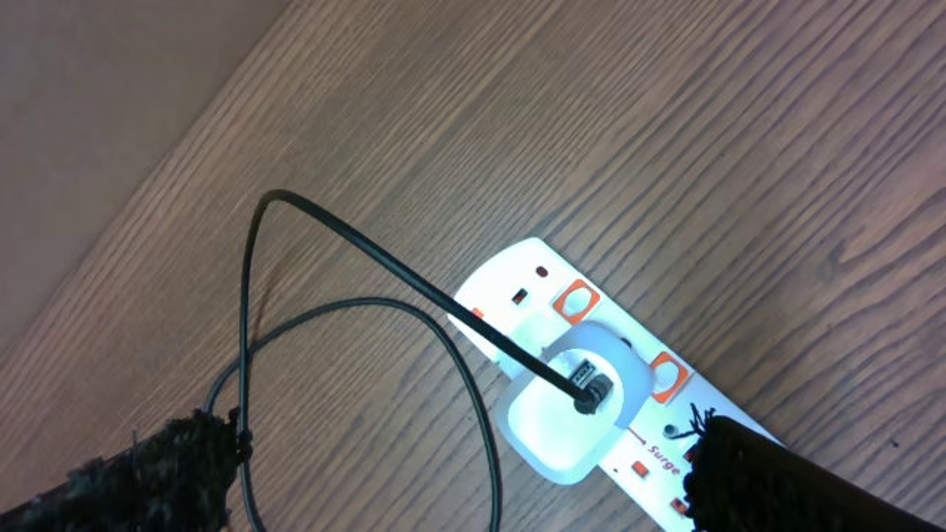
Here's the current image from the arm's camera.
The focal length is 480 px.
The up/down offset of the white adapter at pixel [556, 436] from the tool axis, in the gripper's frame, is 8.2 cm down.
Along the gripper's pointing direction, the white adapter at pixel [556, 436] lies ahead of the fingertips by 8.5 cm.
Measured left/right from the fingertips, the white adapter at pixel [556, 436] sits 3.7 cm right.
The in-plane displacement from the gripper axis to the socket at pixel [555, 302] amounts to 4.3 cm right and 4.8 cm down.
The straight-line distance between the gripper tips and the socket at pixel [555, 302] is 15.8 cm.
